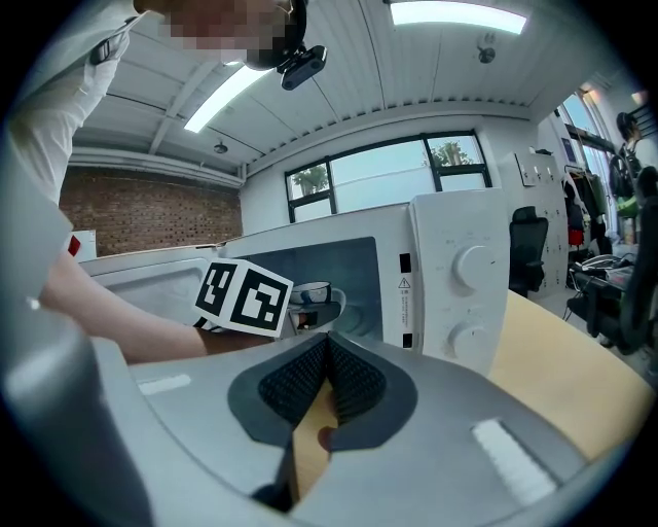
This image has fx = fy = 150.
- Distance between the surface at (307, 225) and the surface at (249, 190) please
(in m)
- 3.63 meters
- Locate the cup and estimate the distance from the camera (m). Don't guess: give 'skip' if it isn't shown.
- (311, 293), 0.25 meters
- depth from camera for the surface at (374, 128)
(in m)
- 1.93 meters
